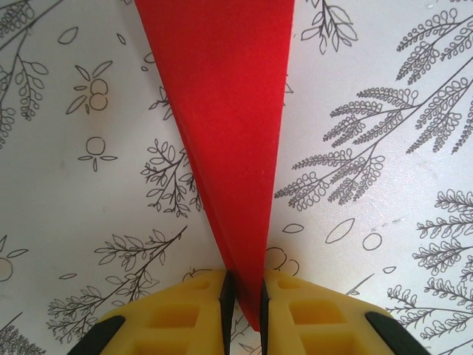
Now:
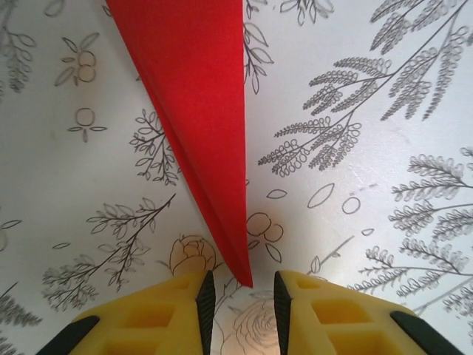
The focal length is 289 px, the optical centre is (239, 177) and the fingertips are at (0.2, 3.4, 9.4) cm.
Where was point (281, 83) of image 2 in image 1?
[300, 114]
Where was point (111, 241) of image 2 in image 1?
[119, 273]
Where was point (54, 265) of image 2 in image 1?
[60, 296]
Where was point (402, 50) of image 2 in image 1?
[430, 80]
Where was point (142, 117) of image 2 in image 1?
[154, 147]
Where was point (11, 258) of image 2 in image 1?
[16, 288]
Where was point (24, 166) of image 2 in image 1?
[32, 194]
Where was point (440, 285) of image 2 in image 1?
[467, 328]
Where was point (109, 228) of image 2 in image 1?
[117, 260]
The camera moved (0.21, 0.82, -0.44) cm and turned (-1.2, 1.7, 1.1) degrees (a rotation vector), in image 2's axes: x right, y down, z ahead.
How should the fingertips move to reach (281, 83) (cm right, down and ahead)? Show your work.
Match in image 1: (300, 114)
Lens distortion: small
Corrected for the turn = (300, 114) rotated by (1.2, -1.7, -1.1) degrees = (290, 107)
Shift in y = 107 - 83 = 24 px
Pixels from centre = 107 - 177 = -70 px
Depth = (focal length × move down - pixels from centre × move ahead) / shift = (289 × 0.82 - (-70) × (-0.44)) / 24 = (236.98 - 30.8) / 24 = 206.18 / 24 = 8.6 cm
Right of the camera = (x - centre x) × depth / focal length = (281 - 239) × 8.6 / 289 = 1.2 cm
Down from the camera = (y - centre y) × depth / focal length = (83 - 177) × 8.6 / 289 = -2.8 cm
From the fingertips = (right, down, depth) - fingertips = (1.2, -2.8, 8.6) - (0.2, 3.4, 9.4) = (1.0, -6.2, -0.8) cm
Would closing now pinch that exact spot? no
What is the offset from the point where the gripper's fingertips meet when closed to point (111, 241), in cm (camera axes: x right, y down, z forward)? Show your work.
Match in image 1: (119, 273)
Lens distortion: small
Corrected for the turn = (119, 273) rotated by (1.2, -1.7, -1.1) degrees = (112, 270)
Shift in y = 270 - 241 = 29 px
Pixels from centre = 270 - 177 = 93 px
Depth = (focal length × move down - pixels from centre × move ahead) / shift = (289 × 0.82 - 93 × (-0.44)) / 29 = (236.98 - (-40.92)) / 29 = 277.9 / 29 = 9.6 cm
Right of the camera = (x - centre x) × depth / focal length = (111 - 239) × 9.6 / 289 = -4.3 cm
Down from the camera = (y - centre y) × depth / focal length = (241 - 177) × 9.6 / 289 = 2.1 cm
From the fingertips = (right, down, depth) - fingertips = (-4.3, 2.1, 9.6) - (0.2, 3.4, 9.4) = (-4.5, -1.3, 0.2) cm
Would closing now pinch that exact spot? maybe
